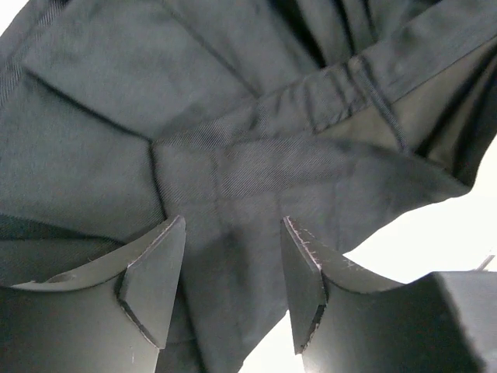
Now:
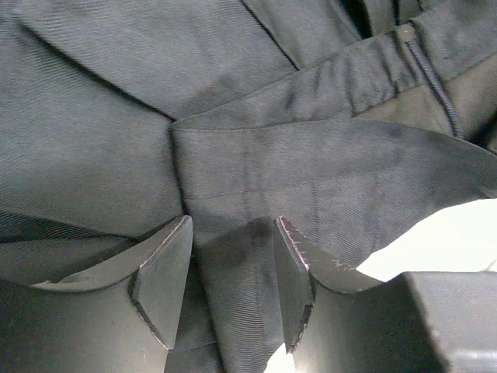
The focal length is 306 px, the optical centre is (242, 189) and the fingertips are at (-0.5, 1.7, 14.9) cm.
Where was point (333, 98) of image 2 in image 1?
[294, 119]
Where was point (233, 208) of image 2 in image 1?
[206, 214]
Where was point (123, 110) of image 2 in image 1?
[107, 135]
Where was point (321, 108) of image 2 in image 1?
[283, 128]
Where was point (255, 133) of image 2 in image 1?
[223, 149]
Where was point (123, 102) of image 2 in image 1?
[108, 129]
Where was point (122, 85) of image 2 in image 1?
[107, 115]
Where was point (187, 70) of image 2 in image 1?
[161, 101]
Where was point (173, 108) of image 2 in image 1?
[150, 132]
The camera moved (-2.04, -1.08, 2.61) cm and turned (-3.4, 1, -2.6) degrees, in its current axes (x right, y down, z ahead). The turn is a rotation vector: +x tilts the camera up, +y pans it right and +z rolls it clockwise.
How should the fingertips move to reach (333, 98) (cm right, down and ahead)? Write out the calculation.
Same point in image 1: (294, 119)
Lens distortion: small
Corrected for the turn = (294, 119) rotated by (3.4, -1, 2.6) degrees = (293, 102)
Disparity in x = 293 - 333 = -40 px
Pixels from centre = 293 - 242 = 51 px
Depth = (focal length * move right - pixels from centre * move ahead) / disparity = (306 * (-2.04) - 51 * 2.61) / (-40) = (-624.24 - 133.11) / (-40) = -757.35 / (-40) = 18.9 cm
Right of the camera = (x - centre x) * depth / focal length = (333 - 242) * 18.9 / 306 = 5.6 cm
Down from the camera = (y - centre y) * depth / focal length = (98 - 189) * 18.9 / 306 = -5.6 cm
From the fingertips = (right, down, depth) - fingertips = (5.6, -5.6, 18.9) - (-0.5, 1.7, 14.9) = (6.1, -7.3, 4.0) cm
Between the fingers? no
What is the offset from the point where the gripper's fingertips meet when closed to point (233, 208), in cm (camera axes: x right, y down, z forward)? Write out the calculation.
Same point in image 1: (206, 214)
Lens distortion: small
Corrected for the turn = (206, 214) rotated by (3.4, -1, 2.6) degrees = (200, 194)
Disparity in x = 200 - 233 = -33 px
Pixels from centre = 200 - 242 = -42 px
Depth = (focal length * move right - pixels from centre * move ahead) / disparity = (306 * (-2.04) - (-42) * 2.61) / (-33) = (-624.24 - (-109.62)) / (-33) = -514.62 / (-33) = 15.6 cm
Right of the camera = (x - centre x) * depth / focal length = (233 - 242) * 15.6 / 306 = -0.5 cm
Down from the camera = (y - centre y) * depth / focal length = (208 - 189) * 15.6 / 306 = 1.0 cm
From the fingertips = (right, down, depth) - fingertips = (-0.5, 1.0, 15.6) - (-0.5, 1.7, 14.9) = (0.0, -0.7, 0.7) cm
Between the fingers? maybe
